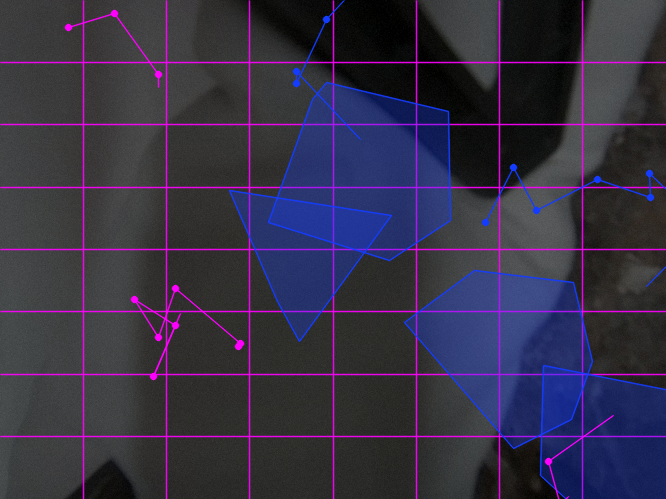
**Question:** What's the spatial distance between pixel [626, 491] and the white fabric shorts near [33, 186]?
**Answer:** roughly 7.2 inches

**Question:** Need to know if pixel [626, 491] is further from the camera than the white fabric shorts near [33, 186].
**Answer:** nope

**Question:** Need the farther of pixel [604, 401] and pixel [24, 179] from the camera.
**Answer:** Pixel [24, 179] is the farther one.

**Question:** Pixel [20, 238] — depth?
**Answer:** That's 6.3 inches.

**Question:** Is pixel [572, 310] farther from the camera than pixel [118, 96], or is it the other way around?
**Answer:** That's pixel [118, 96].

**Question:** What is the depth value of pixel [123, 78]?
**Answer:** The depth is 5.2 inches.

